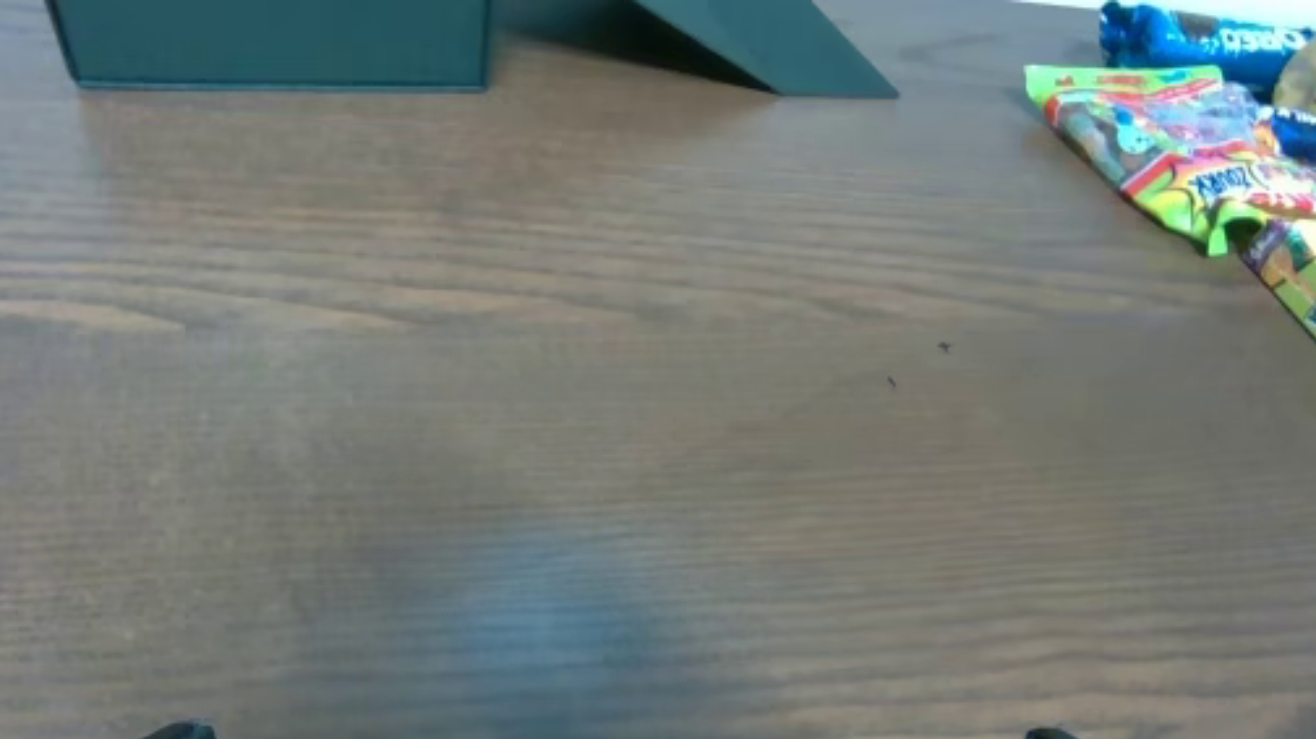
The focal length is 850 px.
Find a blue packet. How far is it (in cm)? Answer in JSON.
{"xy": [1158, 37], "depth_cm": 54.6}
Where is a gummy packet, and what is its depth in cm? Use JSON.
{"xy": [1158, 121], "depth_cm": 46.9}
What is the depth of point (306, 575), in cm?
23.4
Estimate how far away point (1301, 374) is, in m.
0.377
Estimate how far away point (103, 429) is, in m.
0.252
